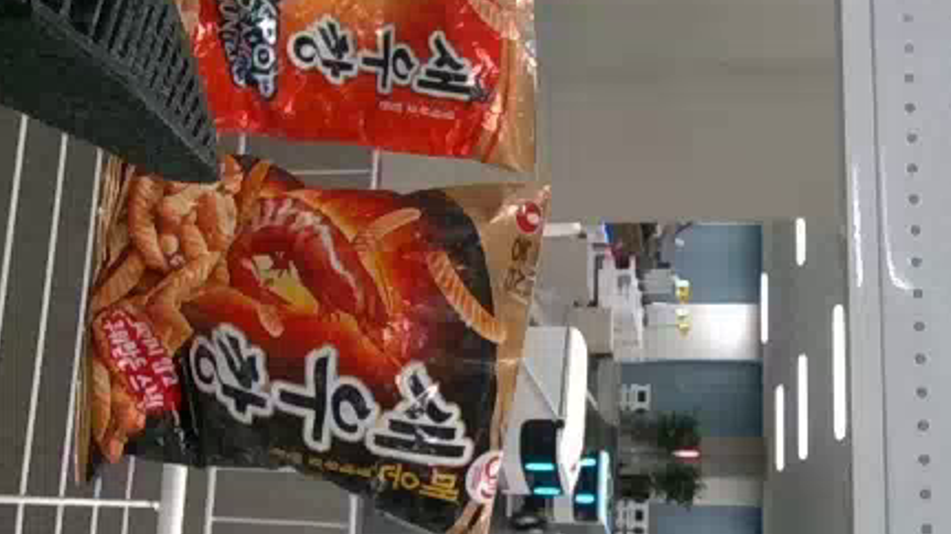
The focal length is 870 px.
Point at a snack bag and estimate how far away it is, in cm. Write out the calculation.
Position in the image: (334, 336)
Edges: (91, 307), (517, 368)
Size in pixels = sqrt((517 - 91)^2 + (368 - 307)^2) = 430 px
Physical size: about 19.1 cm
Depth = focal length * physical size / size in pixels = 870 * 19.1 / 430 = 38.6 cm
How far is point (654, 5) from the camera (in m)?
1.584
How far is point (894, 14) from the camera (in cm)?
43.9
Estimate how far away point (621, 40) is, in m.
1.581
